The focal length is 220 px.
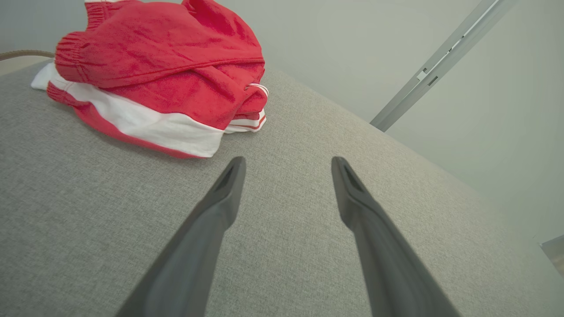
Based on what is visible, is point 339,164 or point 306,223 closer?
point 339,164

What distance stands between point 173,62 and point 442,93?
0.830 m

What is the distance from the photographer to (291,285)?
181mm

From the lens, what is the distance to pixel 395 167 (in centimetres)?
38.4

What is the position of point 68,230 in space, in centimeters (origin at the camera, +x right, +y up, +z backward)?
(-14.8, -5.4, -14.1)

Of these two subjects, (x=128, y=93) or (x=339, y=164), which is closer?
(x=339, y=164)

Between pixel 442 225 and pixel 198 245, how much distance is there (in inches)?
15.24

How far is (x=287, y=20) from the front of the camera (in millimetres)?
666

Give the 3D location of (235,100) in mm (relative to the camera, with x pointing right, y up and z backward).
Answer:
(-42, 47, -196)

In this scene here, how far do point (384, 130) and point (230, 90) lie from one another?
77.9 centimetres

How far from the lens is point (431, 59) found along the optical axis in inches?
25.87

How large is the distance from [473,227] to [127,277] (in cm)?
50.7

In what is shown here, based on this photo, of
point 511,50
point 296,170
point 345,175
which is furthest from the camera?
point 511,50

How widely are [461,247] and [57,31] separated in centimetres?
97.8

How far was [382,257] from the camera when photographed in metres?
0.064

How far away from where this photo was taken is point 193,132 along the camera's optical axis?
182mm

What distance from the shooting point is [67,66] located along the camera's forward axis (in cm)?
14.8

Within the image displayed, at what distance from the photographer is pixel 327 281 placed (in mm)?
196

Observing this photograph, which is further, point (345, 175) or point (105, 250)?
point (105, 250)

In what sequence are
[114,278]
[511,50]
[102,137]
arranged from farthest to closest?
[511,50] > [102,137] > [114,278]

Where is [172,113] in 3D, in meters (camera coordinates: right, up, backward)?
(-0.092, 0.032, -0.180)

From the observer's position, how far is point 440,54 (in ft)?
2.114

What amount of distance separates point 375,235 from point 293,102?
322mm
